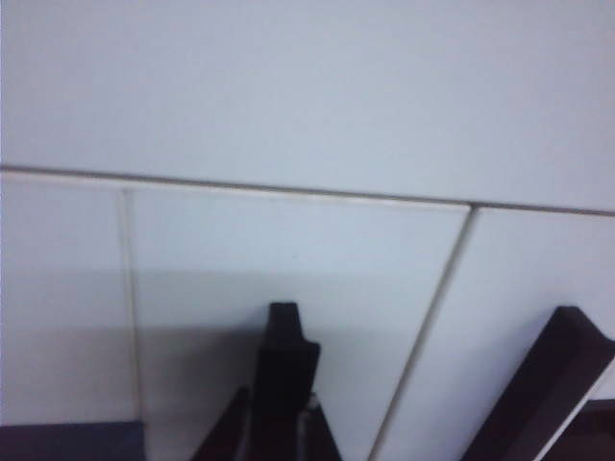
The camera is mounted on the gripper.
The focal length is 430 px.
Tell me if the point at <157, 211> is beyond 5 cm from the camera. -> yes
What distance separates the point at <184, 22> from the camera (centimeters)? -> 6.5 cm
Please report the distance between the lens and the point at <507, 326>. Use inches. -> 4.8 in
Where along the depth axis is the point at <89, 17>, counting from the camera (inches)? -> 2.5 in
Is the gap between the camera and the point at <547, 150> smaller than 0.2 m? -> yes
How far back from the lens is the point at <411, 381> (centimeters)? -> 13.0 cm
